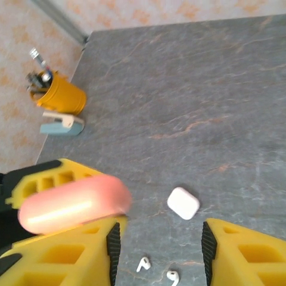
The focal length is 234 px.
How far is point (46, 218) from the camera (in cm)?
12.6
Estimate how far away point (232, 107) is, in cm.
46.4
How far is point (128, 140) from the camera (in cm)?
56.0
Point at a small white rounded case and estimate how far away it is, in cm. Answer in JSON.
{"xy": [183, 202], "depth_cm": 43.1}
